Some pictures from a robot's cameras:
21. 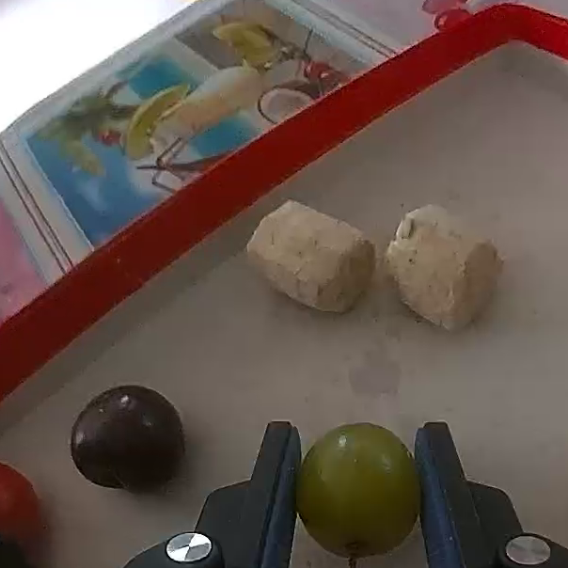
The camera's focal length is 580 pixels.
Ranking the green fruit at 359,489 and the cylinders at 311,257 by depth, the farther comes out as the cylinders.
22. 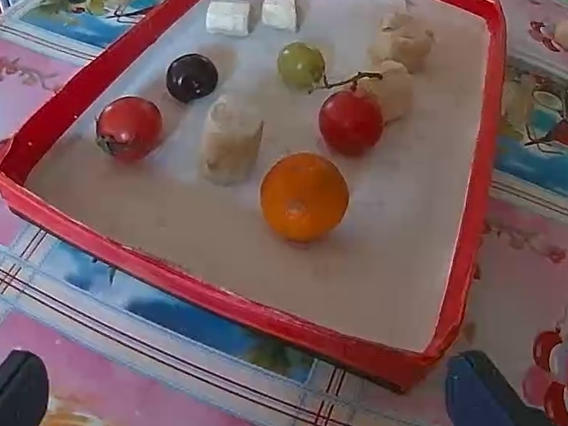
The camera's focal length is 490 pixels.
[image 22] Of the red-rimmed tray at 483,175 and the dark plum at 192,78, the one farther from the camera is the dark plum.
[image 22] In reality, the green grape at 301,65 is 2.7 centimeters wide.
